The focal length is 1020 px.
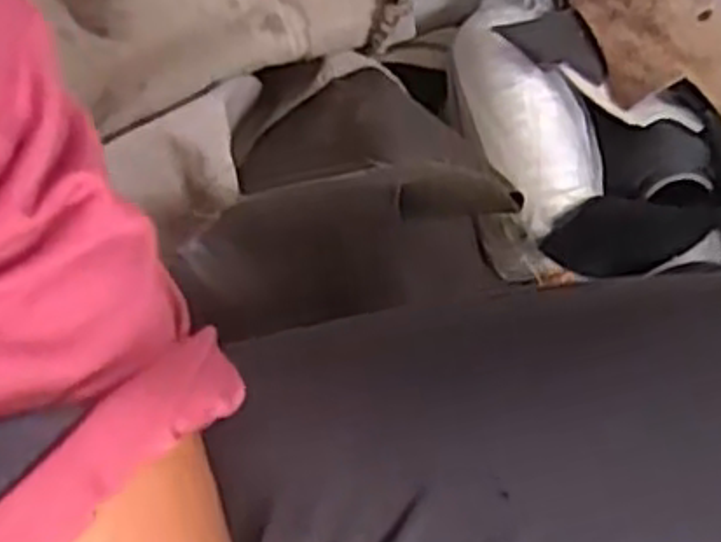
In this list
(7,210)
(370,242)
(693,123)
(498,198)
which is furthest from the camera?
(693,123)

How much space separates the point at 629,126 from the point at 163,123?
25.9cm

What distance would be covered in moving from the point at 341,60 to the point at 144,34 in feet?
0.325

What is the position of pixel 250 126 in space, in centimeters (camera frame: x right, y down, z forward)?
(-5.8, -7.8, 58.6)

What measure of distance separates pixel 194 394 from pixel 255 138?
294 millimetres

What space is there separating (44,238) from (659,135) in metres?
0.397

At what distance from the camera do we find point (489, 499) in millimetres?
309

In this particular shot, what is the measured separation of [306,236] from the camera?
0.468m

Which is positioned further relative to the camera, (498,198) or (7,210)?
(498,198)

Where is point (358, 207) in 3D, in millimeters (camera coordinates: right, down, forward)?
(0, -28, 465)

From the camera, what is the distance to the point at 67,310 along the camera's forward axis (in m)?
0.301

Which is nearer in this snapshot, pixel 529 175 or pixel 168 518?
pixel 168 518

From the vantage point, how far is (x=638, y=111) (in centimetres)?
59.1

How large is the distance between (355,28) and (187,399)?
0.313 m

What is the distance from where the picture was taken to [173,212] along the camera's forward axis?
536 mm

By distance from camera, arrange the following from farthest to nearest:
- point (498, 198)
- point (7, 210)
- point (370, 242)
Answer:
point (498, 198)
point (370, 242)
point (7, 210)

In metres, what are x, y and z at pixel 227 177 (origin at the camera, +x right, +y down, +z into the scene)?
(-0.065, -0.046, 0.539)

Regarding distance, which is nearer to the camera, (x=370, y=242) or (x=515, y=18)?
(x=370, y=242)

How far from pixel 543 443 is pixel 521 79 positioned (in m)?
0.339

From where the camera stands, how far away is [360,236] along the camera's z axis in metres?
0.472

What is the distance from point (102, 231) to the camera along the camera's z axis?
306mm

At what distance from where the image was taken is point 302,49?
555mm

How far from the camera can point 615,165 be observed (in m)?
0.589
